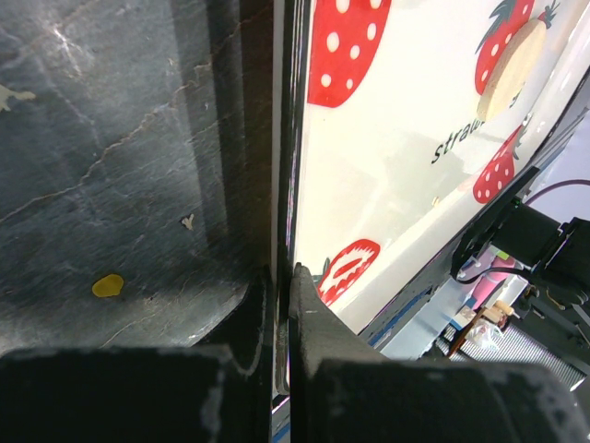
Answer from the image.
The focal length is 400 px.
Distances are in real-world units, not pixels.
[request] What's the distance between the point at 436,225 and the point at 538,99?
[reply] 13.3 cm
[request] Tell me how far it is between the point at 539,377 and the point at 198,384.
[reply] 2.8 cm
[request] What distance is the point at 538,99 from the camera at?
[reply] 31.6 cm
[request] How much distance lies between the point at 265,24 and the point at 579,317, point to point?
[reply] 133.2 cm
